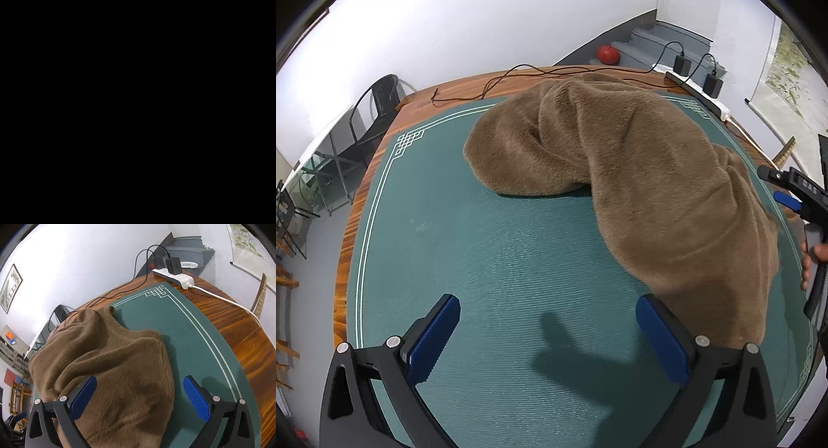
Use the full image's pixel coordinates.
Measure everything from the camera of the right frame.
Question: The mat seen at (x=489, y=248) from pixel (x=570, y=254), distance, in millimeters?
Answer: Roughly 83 millimeters.

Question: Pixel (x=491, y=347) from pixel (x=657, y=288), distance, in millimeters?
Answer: Roughly 157 millimeters.

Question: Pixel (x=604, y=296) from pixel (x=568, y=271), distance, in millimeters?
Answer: Roughly 42 millimeters.

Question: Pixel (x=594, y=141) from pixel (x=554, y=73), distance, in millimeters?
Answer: Roughly 440 millimeters.

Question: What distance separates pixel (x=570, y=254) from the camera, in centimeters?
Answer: Roughly 20.7 centimeters.

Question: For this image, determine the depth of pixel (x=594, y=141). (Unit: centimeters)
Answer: Roughly 15.7 centimeters.

